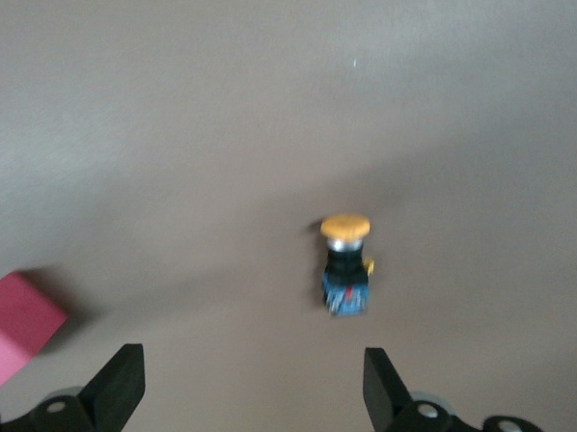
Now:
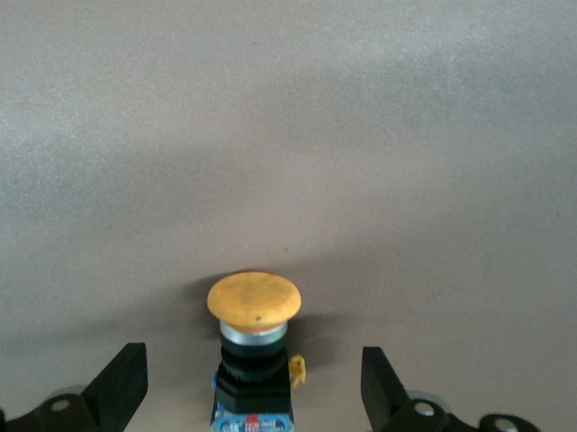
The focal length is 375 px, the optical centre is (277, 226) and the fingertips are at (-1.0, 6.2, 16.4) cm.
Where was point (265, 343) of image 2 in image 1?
[352, 250]
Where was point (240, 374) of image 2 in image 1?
[340, 266]
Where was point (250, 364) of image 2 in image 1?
[345, 260]
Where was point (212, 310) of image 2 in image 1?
[323, 233]
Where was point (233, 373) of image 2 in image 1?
[336, 266]
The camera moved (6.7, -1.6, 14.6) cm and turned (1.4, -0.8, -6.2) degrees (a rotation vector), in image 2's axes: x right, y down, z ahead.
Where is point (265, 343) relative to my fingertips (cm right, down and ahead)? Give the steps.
Same point in image 1: (352, 250)
Lens distortion: small
Corrected for the turn = (352, 250) rotated by (-1.4, 0.8, 6.2) degrees = (354, 268)
Disparity in x = 354 - 265 = 89 px
Pixels from centre = 354 - 277 = 77 px
Depth = (focal length · move right - pixels from centre · move ahead) / disparity = (375 · 6.7 - 77 · 14.6) / 89 = (2512.5 - 1124.2) / 89 = 1388.3 / 89 = 15.6 cm
Right of the camera = (x - centre x) · depth / focal length = (265 - 277) · 15.6 / 375 = -0.5 cm
Down from the camera = (y - centre y) · depth / focal length = (343 - 226) · 15.6 / 375 = 4.9 cm
Offset = (right, down, depth) - fingertips = (-0.5, 4.9, 15.6) - (-1.0, 6.2, 16.4) = (0.5, -1.3, -0.8) cm
Between the fingers? maybe
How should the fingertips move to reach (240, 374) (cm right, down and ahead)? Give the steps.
Same point in image 1: (340, 266)
Lens distortion: small
Corrected for the turn = (340, 266) rotated by (-1.4, 0.8, 6.2) degrees = (340, 282)
Disparity in x = 340 - 240 = 100 px
Pixels from centre = 340 - 277 = 63 px
Depth = (focal length · move right - pixels from centre · move ahead) / disparity = (375 · 6.7 - 63 · 14.6) / 100 = (2512.5 - 919.8) / 100 = 1592.7 / 100 = 15.9 cm
Right of the camera = (x - centre x) · depth / focal length = (240 - 277) · 15.9 / 375 = -1.6 cm
Down from the camera = (y - centre y) · depth / focal length = (374 - 226) · 15.9 / 375 = 6.3 cm
Offset = (right, down, depth) - fingertips = (-1.6, 6.3, 15.9) - (-1.0, 6.2, 16.4) = (-0.6, 0.1, -0.5) cm
Between the fingers? yes
